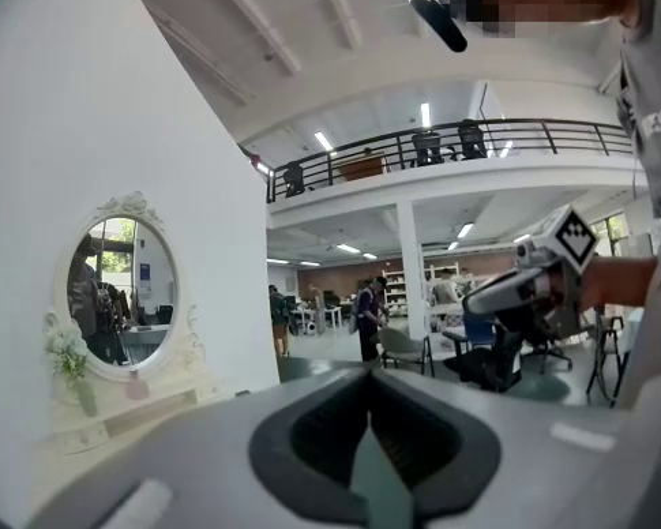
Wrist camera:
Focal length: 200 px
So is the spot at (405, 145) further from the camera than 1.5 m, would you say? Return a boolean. true
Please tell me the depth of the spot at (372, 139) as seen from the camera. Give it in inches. 139.7 in
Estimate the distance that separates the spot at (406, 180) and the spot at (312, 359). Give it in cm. 364.4 cm
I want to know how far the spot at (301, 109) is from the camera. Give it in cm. 407.3 cm
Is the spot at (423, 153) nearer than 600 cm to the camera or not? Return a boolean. true
